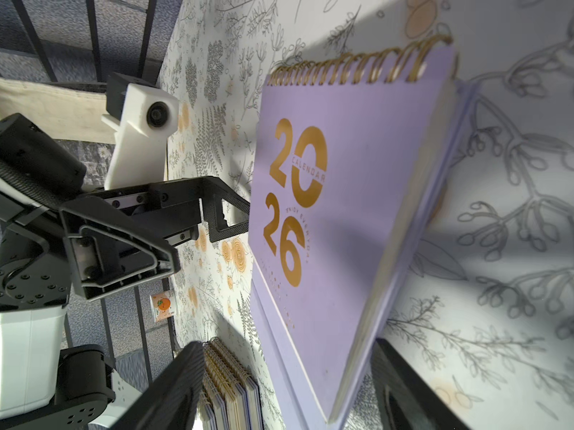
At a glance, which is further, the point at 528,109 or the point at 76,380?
the point at 76,380

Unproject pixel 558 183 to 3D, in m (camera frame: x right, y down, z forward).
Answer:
(0.085, -0.009, 0.076)

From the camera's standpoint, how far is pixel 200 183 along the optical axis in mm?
249

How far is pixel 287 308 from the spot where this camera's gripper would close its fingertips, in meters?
0.069

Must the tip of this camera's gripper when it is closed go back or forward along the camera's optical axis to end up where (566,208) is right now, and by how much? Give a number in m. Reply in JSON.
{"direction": "back", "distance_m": 0.019}

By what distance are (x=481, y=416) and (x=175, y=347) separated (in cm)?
99.1

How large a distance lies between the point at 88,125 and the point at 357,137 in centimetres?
59.8

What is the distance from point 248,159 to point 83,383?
395 mm

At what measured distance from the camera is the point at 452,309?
0.105m

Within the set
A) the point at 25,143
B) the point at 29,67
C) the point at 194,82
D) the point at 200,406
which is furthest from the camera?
the point at 29,67

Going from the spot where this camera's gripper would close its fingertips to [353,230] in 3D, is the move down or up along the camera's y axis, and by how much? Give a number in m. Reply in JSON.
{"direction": "up", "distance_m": 0.045}

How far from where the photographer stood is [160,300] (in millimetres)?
705

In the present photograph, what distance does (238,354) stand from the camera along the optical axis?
33.3 cm

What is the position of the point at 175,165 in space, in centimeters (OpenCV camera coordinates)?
(-23.3, -9.6, 50.2)

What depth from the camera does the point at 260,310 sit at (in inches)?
9.38

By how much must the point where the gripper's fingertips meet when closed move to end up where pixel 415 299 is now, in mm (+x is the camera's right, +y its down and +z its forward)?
(63, -13, 23)

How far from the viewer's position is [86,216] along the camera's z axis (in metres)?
0.145

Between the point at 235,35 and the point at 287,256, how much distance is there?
0.201 m

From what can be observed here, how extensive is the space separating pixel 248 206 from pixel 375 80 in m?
0.160

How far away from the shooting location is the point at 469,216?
9.6cm

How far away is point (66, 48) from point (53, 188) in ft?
1.494

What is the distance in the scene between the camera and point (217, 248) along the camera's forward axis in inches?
13.74

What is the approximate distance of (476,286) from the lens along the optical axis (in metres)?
0.097

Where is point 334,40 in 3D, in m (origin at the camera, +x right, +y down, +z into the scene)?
(0.027, -0.092, 0.137)

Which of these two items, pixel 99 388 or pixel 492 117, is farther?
pixel 99 388

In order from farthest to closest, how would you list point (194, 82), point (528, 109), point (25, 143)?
point (194, 82)
point (25, 143)
point (528, 109)

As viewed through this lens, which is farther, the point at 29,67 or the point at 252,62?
the point at 29,67
